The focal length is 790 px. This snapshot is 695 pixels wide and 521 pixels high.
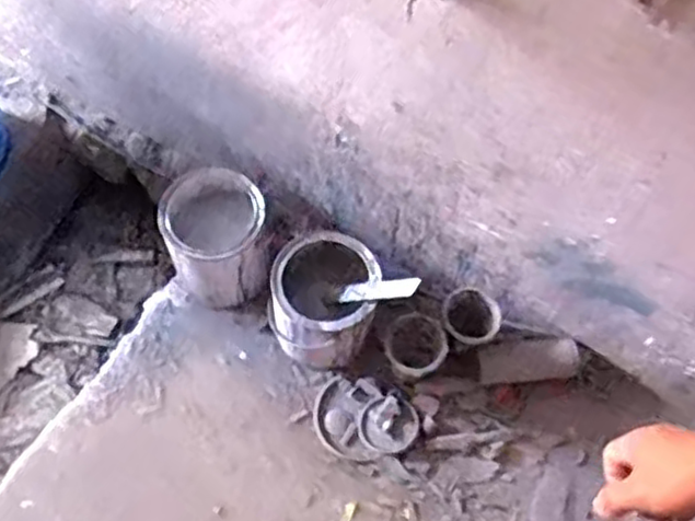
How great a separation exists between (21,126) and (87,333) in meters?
0.437

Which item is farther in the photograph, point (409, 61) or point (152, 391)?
point (152, 391)

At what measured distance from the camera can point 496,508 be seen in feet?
4.170

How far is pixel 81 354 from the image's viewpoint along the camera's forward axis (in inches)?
63.15

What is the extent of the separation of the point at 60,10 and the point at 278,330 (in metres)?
0.665

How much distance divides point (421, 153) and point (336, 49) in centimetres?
19.9

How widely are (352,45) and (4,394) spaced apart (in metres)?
1.058

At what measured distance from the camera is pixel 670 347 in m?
1.184

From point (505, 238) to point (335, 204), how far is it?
1.108 feet

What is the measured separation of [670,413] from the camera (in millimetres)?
1314

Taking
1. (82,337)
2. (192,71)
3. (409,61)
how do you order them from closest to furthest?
(409,61) < (192,71) < (82,337)

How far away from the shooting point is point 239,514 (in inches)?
48.60

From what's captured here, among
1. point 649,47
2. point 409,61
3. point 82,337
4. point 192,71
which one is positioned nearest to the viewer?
point 649,47

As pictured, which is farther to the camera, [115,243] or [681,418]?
[115,243]

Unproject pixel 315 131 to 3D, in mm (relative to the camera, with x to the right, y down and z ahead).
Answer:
(-50, -201, 1230)

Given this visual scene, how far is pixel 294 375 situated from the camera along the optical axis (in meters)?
1.359

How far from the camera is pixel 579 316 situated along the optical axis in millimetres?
1263

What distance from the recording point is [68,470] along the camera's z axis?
1.262 m

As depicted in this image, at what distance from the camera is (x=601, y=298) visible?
46.65 inches

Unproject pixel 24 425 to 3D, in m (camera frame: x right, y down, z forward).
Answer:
(-0.634, 0.324, 1.542)

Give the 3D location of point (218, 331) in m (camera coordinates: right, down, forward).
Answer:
(-0.231, 0.126, 1.403)

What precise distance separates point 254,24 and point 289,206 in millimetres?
472

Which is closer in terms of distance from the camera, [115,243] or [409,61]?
[409,61]
